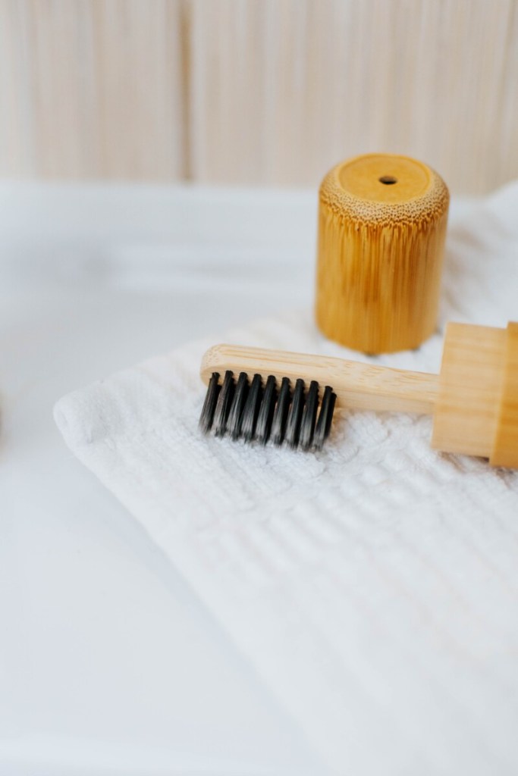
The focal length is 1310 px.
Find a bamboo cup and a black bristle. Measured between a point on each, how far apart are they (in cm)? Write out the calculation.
Bamboo cup: pixel (380, 253), depth ≈ 24.2 cm
Black bristle: pixel (309, 416), depth ≈ 23.4 cm
Difference in the image plane ≈ 3.3 cm
Depth difference = 24.2 - 23.4 = 0.8 cm
Distance = √(difference in the image plane² + depth difference²) = √(3.3² + 0.8²) = 3.4 cm
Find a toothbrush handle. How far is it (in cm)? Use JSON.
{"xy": [333, 375], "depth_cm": 23.7}
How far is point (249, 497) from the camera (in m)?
0.229
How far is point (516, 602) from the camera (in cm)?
21.2
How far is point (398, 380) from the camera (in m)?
0.236
